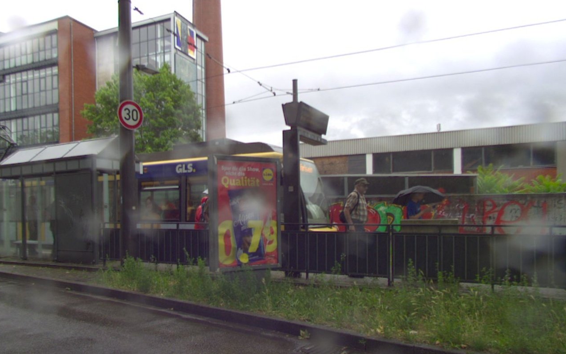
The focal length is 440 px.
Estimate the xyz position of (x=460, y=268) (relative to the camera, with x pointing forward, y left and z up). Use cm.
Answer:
(625, -236, -120)

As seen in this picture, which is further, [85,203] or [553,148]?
[553,148]

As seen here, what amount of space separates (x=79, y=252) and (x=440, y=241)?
790 centimetres

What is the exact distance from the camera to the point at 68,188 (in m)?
10.3

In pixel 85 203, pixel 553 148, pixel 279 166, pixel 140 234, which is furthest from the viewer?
pixel 553 148

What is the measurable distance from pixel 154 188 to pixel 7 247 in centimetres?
453

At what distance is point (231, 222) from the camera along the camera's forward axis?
279 inches

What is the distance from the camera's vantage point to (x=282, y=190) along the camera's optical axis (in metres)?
7.80

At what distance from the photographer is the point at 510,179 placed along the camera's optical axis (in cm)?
1803

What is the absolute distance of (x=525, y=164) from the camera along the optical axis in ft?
83.5

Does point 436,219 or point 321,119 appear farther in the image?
point 321,119

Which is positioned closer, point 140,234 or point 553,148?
point 140,234

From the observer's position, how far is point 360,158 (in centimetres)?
2402

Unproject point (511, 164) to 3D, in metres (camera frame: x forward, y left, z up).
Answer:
(22.26, -10.46, 0.50)

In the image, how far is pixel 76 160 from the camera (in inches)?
403

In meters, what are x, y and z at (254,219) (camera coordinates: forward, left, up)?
(7.42, 0.49, -0.69)

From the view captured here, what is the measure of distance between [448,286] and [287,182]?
313 cm

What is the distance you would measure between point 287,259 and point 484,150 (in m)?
17.2

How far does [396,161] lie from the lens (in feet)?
77.1

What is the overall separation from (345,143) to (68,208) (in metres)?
16.4

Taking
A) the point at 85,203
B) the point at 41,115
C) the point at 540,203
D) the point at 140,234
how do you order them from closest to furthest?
the point at 140,234 < the point at 85,203 < the point at 540,203 < the point at 41,115

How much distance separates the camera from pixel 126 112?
893cm

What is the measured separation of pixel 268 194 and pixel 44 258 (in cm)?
706
